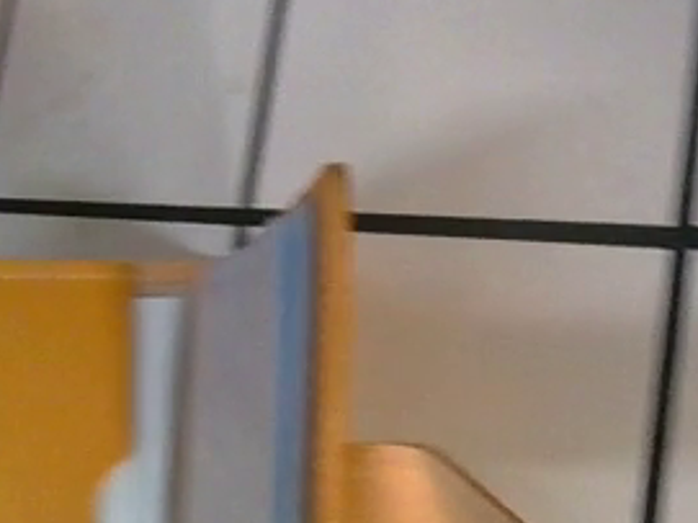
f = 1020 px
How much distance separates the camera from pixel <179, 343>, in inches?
Pixel <179, 343> sits about 8.7 inches away.
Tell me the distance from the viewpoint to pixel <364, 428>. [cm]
Roughly 19.6 centimeters from the viewpoint.
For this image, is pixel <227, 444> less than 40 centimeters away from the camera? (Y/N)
Y
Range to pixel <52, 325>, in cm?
Looks like 22.1 centimeters.
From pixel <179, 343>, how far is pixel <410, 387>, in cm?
Estimated: 5.5 centimeters.
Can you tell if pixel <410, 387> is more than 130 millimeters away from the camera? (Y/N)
Y
